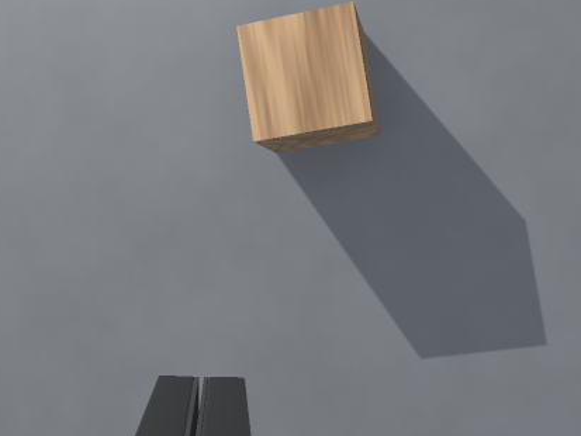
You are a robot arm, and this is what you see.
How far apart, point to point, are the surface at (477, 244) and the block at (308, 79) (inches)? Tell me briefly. Just about 4.9 inches.
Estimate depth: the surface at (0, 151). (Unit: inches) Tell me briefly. The surface at (0, 151) sits about 18.4 inches away.
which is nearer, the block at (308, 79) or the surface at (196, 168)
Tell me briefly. The closer one is the block at (308, 79).
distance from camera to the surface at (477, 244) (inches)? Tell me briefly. 16.4 inches or so.
